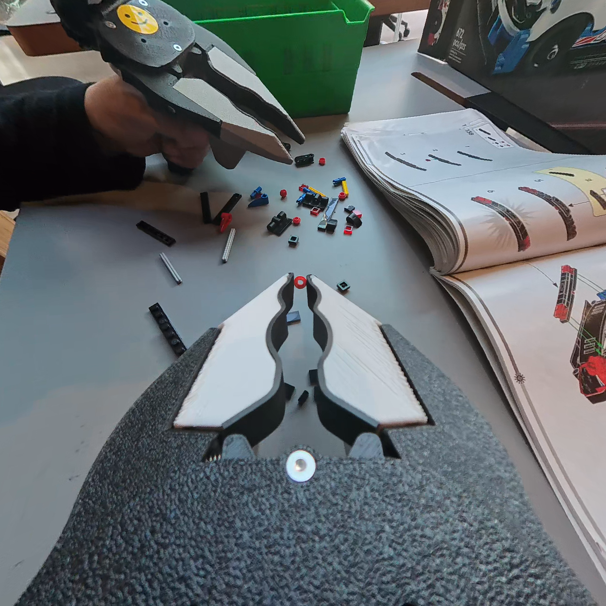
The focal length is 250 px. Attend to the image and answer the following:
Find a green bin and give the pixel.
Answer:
[295,55]

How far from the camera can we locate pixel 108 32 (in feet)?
0.579

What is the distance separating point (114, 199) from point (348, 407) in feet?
1.100

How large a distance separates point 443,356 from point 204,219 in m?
0.242

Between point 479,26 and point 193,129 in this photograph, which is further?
point 479,26

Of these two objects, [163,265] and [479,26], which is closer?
[163,265]

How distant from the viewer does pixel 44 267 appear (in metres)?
0.229

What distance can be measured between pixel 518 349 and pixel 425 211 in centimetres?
11.7

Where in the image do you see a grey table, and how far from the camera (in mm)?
(81,311), 204 mm

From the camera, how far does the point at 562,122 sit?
12.65 inches

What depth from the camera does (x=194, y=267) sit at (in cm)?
22.5

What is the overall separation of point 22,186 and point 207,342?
335 millimetres

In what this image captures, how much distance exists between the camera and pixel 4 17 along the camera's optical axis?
3.141 metres

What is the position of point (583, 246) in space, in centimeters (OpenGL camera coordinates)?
(21.7, 4.4, -19.7)

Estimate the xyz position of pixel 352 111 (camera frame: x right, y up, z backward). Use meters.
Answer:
(0.072, 0.280, -0.371)

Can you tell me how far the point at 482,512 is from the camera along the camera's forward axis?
46 millimetres

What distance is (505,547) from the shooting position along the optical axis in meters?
0.041

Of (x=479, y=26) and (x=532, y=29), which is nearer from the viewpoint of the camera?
(x=532, y=29)

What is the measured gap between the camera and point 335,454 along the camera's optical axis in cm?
14.9
